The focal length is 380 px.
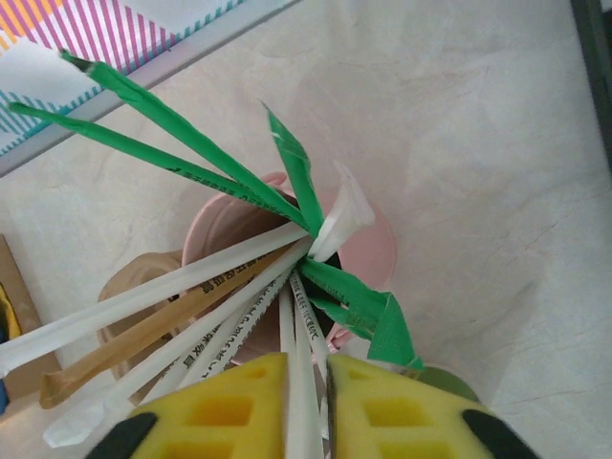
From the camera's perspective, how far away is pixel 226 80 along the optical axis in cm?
32.2

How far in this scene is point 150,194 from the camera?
14.42 inches

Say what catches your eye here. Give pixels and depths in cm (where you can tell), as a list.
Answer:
- straw (306, 429)
- pink cup (368, 238): 27.0 cm

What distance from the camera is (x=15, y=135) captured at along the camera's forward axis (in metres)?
0.46

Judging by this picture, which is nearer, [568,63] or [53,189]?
[568,63]

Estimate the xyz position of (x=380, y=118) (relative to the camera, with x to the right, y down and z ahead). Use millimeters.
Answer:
(56, -81, 269)

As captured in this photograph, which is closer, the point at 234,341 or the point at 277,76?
the point at 234,341

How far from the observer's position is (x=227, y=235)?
22.7cm

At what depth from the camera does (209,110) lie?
0.33 meters

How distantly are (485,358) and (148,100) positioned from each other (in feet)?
0.82

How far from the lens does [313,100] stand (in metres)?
0.29

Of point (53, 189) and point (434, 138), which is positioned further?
point (53, 189)

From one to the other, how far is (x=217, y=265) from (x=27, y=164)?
1.257 ft

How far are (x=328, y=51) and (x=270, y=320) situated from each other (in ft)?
0.66

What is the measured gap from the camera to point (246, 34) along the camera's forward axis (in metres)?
0.31

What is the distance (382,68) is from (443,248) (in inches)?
5.25

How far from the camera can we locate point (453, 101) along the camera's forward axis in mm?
248

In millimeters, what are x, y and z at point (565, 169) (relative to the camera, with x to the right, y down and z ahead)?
(159, -37, 224)
